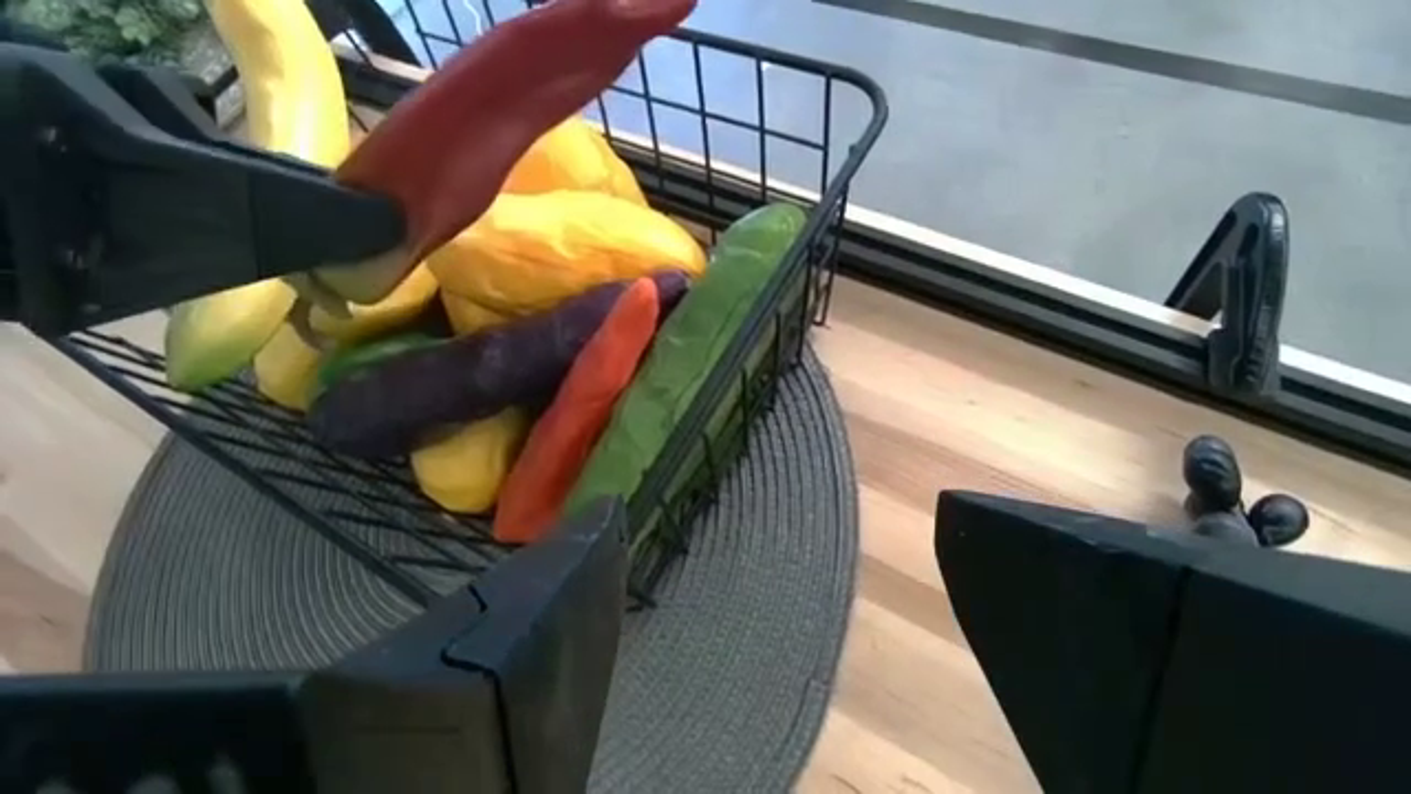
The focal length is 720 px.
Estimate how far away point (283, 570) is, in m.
0.340
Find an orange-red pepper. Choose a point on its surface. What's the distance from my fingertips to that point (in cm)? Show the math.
Where the fingertips would meet: at (788, 521), depth ≈ 10.9 cm
Orange-red pepper: at (578, 415), depth ≈ 26.4 cm
Ahead = object depth − fingertip depth = 26.4 − 10.9 = 15.5 cm
Right of the fingertips ≈ -6.2 cm
Down from the fingertips ≈ -1.2 cm
Straight-line distance = √(ahead² + right² + down²) = √(15.5² + (-6.2)² + (-1.2)²) = 16.7 cm
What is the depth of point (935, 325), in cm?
34.7
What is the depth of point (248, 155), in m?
0.188
